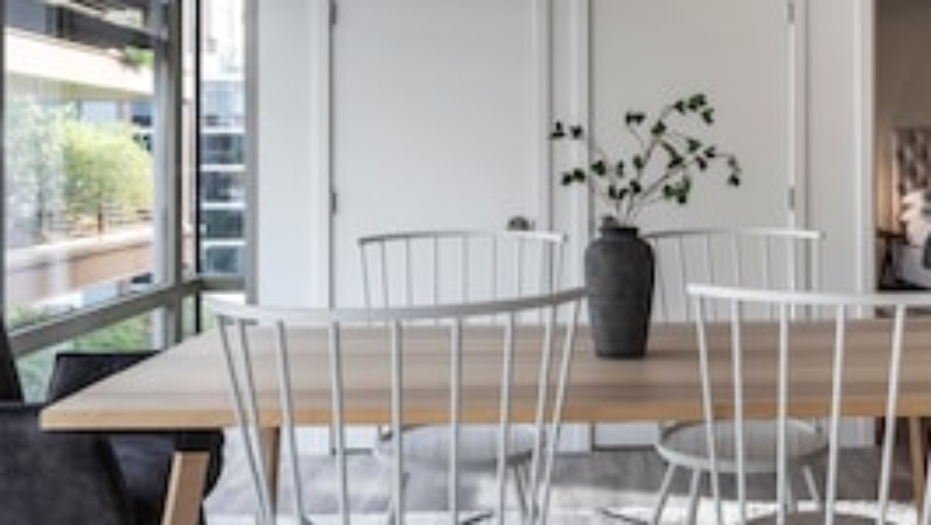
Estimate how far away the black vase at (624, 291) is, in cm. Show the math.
Edge pixels: (616, 222), (616, 360)
Physical span ≈ 30.3 cm
Span in pixels = 360 - 222 = 138 px
Focal length ≈ 960 px
Distance = focal length × physical span / span in pixels = 960 × 30.3 / 138 = 210.8 cm
